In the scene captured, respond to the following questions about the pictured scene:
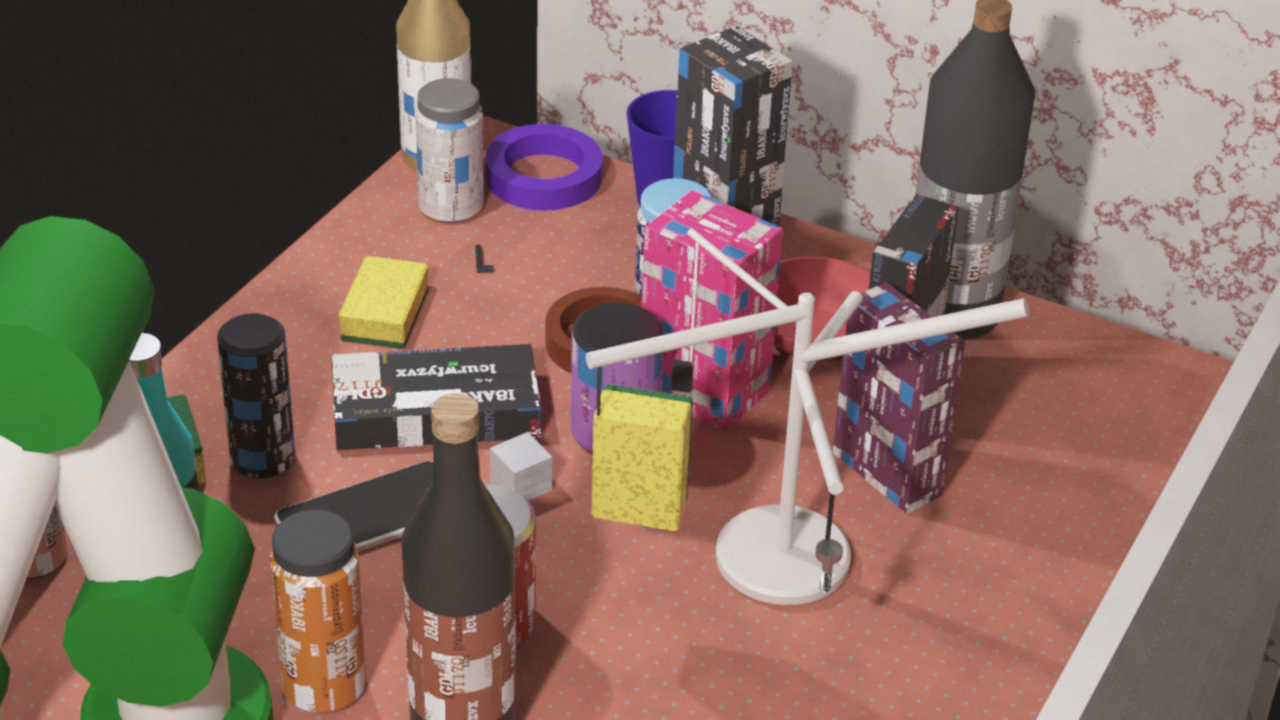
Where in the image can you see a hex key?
[479,261]

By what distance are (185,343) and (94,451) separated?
1.860 feet

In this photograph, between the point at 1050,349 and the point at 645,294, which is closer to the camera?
the point at 645,294

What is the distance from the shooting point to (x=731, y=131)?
6.642 feet

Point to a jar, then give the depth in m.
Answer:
(449, 150), 2.126 m

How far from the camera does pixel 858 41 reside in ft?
7.531

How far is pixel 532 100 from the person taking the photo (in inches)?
150.73

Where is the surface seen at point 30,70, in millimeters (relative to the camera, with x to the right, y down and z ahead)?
(-999, -474, 3855)

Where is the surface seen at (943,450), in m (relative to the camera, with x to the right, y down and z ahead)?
(0.241, 0.072, 1.871)

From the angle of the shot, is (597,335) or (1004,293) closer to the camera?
(597,335)

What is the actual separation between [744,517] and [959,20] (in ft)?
2.027

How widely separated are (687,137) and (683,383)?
331mm

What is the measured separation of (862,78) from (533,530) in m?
0.788

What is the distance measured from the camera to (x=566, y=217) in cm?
219.5

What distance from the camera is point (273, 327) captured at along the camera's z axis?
1837mm

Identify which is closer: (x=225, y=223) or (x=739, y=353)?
(x=739, y=353)

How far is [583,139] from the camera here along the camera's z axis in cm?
225.5

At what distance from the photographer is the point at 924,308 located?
1.930 m

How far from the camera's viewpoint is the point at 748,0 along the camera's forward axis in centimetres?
233.2
